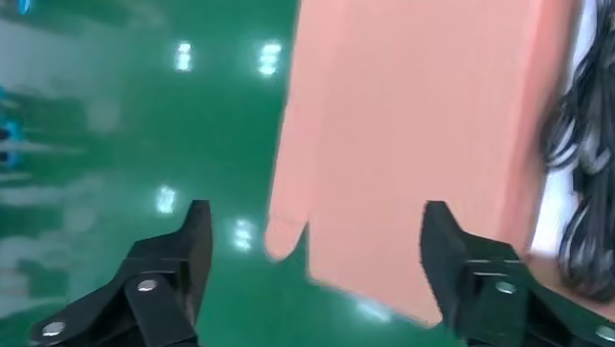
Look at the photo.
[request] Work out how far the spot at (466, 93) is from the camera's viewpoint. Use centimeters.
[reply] 37.6
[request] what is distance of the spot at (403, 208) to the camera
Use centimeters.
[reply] 41.3
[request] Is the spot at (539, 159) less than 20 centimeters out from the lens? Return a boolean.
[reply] false
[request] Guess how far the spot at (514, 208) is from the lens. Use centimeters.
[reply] 34.6
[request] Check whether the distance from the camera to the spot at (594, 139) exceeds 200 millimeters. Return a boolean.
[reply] true
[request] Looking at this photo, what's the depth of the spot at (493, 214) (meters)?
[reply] 0.349
